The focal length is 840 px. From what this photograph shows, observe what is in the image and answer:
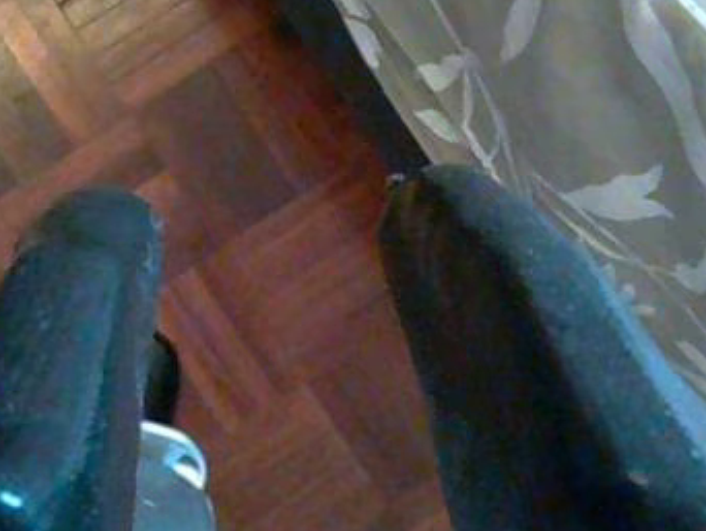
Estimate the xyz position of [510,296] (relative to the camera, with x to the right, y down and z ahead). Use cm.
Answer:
(1.3, 0.3, 7.0)

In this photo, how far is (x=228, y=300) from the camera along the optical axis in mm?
673

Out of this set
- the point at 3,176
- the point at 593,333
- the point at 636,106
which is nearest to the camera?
the point at 593,333

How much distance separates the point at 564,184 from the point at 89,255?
356mm

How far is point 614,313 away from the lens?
6.8cm

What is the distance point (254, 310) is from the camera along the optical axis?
0.677 meters

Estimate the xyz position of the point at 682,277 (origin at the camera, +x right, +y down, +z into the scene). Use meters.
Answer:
(0.146, 0.006, 0.383)

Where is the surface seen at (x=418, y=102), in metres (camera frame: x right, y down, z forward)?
(0.035, -0.089, 0.456)

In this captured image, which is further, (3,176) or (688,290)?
(3,176)

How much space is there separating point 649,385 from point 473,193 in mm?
29

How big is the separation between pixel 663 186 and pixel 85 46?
459 millimetres

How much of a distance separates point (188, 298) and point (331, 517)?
0.716 feet

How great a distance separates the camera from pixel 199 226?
0.667 meters

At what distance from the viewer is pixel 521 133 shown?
41.3cm

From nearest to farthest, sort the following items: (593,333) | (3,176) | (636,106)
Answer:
(593,333), (636,106), (3,176)

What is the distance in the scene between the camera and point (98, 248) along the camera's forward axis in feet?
0.236

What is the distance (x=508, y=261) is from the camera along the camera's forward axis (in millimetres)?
72

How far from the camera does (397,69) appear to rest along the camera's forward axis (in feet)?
1.484

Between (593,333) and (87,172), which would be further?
(87,172)

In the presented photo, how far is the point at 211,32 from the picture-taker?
65.2 cm

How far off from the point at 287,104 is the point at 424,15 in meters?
0.263

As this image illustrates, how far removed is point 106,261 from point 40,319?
0.010 metres

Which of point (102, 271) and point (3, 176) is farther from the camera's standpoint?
point (3, 176)
